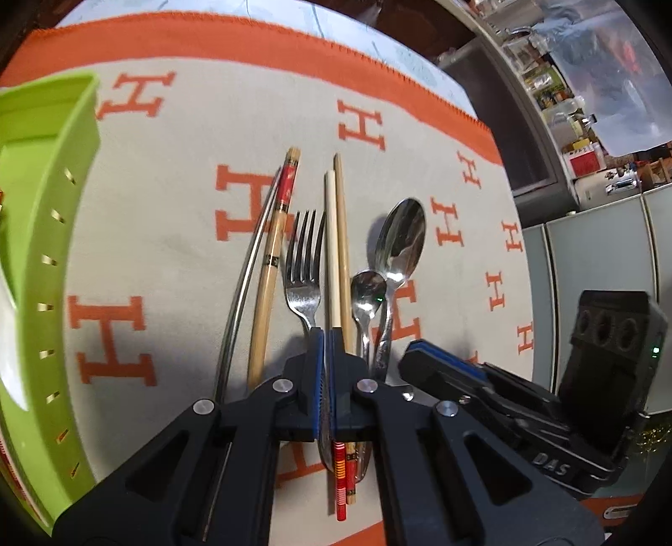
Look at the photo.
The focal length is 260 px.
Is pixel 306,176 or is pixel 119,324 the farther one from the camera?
pixel 306,176
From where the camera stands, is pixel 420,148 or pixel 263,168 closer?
pixel 263,168
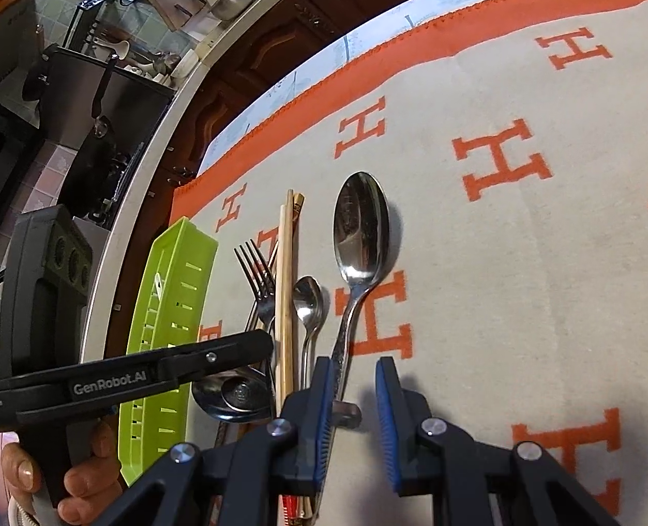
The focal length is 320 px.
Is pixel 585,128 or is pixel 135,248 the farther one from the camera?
pixel 135,248
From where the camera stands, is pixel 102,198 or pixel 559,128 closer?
pixel 559,128
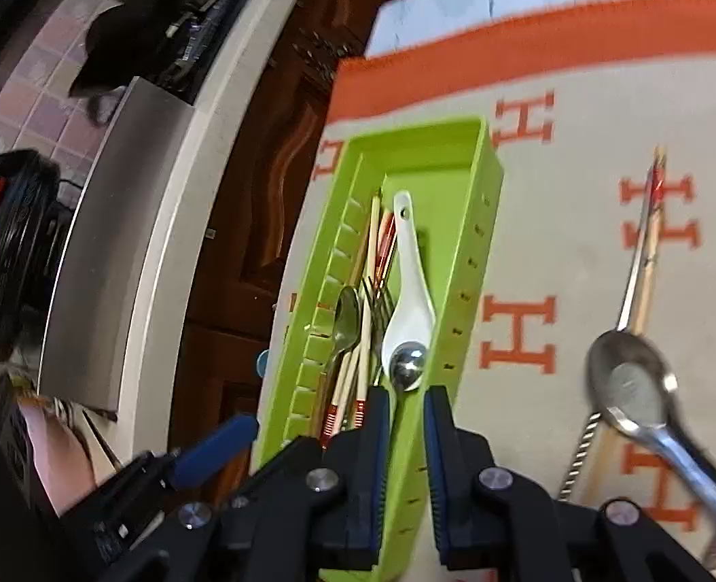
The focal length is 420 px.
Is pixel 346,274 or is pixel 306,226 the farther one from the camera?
pixel 306,226
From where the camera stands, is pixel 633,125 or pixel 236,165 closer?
pixel 633,125
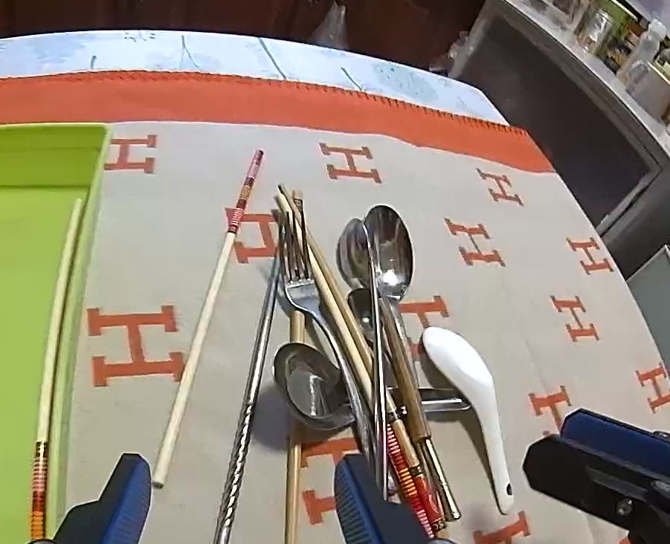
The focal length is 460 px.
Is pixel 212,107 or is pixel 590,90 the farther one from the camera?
pixel 590,90
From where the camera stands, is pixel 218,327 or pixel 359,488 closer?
pixel 359,488
